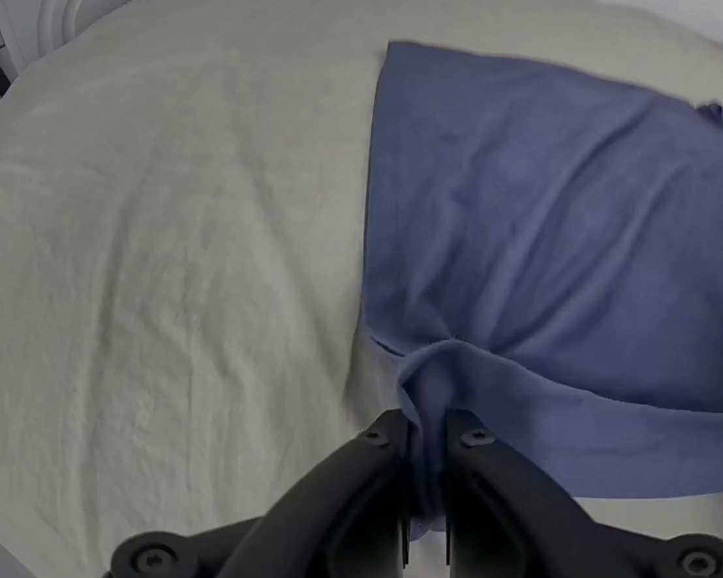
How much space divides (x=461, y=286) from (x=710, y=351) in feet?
0.618

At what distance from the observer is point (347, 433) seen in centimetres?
17.9

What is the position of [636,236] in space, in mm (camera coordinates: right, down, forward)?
(204, -36, 222)

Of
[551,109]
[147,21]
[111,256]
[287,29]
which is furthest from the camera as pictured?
[147,21]

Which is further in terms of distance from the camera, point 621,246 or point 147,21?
point 147,21

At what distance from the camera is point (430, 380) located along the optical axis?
122 millimetres

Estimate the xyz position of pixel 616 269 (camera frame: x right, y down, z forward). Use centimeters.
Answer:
(16.9, -1.0, 20.7)

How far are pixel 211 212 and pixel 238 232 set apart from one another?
0.103 ft

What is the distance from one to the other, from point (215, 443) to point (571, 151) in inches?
13.37

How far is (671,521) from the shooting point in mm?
132

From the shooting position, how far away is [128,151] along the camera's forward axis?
0.291 m

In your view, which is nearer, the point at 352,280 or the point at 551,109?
the point at 352,280

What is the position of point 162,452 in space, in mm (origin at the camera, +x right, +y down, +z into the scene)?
(-112, 90, 176)

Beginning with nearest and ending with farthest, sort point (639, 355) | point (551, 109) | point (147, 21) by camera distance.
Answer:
point (639, 355) → point (551, 109) → point (147, 21)

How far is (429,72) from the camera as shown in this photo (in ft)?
1.076

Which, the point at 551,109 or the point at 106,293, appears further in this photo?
the point at 551,109

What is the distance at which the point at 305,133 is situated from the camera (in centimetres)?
28.6

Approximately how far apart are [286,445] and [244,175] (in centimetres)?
19.0

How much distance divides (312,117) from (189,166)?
11.2 centimetres

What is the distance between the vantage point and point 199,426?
0.183 metres

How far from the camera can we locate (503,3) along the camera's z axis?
1.599 feet

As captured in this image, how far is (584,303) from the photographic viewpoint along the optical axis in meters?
0.199

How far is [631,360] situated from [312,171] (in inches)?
9.98
